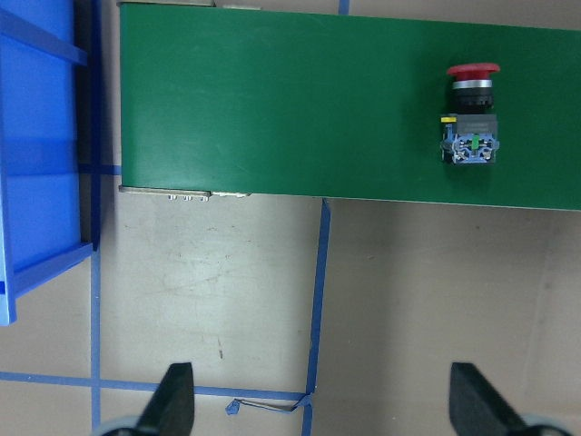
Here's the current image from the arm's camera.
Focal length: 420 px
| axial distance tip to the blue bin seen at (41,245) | 20.5 cm |
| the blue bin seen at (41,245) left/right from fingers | Left 23.2 cm |
